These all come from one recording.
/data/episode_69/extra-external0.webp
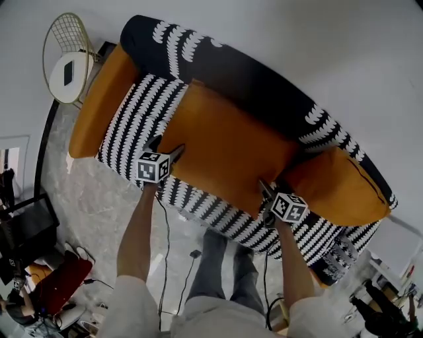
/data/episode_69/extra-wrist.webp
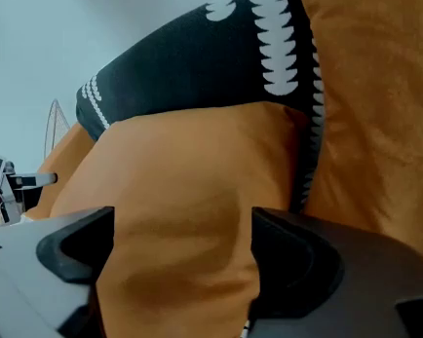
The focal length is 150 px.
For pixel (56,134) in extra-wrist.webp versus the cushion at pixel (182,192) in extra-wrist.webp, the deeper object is pixel (56,134) in extra-wrist.webp.
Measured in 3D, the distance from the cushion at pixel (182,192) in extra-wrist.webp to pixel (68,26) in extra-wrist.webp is 60 centimeters.
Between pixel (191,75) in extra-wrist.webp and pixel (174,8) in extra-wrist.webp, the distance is 15 centimeters.
